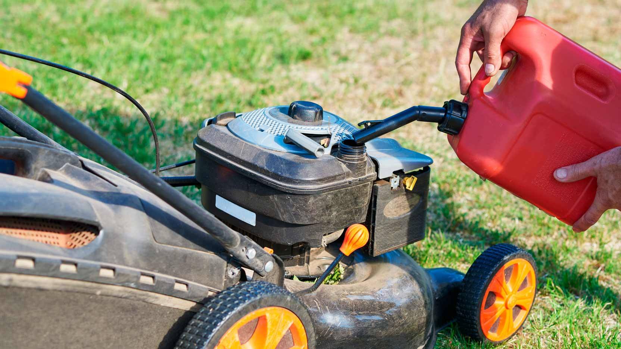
Which one is less deep in the scene, the black handle tube located at <152, 183> or the black air filter cover located at <397, 213>? -> the black handle tube
From this vantage point, how far off is the black engine cover located at <278, 189>? (Unit: meters) -> roughly 1.48 meters
Find the depth of the mower engine. (Unit: meters) -> roughly 1.48 meters
camera to the engine top shroud distance pls
(Unit: meters) -> roughly 1.58 meters
Answer this for the image: the surface at <616, 222> closer to the camera than the surface at <334, 207>? Write 1 for yes and 0 for no. -> 0
Looking at this photo, what's the depth of the surface at <157, 299>? (Unit: meters) -> roughly 1.36 meters
Quick one: depth of the surface at <529, 49>? (Unit: meters) -> roughly 1.58 meters
What is the Euclidean distance between the surface at <157, 299> and the black engine cover located at <278, 189>? (Unit: meters) -> roughly 0.26 meters
